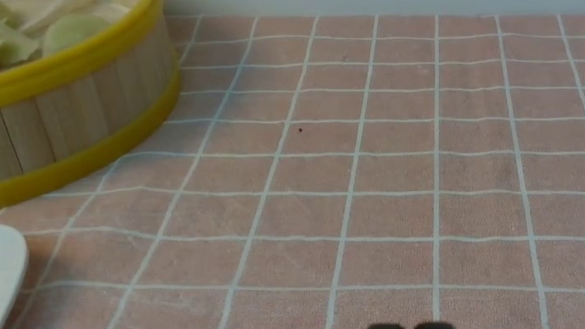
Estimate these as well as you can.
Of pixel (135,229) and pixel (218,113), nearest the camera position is pixel (135,229).
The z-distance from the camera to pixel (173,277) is 37.4 centimetres.
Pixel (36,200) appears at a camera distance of 44.5 centimetres.
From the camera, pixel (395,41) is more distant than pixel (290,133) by 9.2 centimetres.
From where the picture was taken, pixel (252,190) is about 42.8 centimetres away.
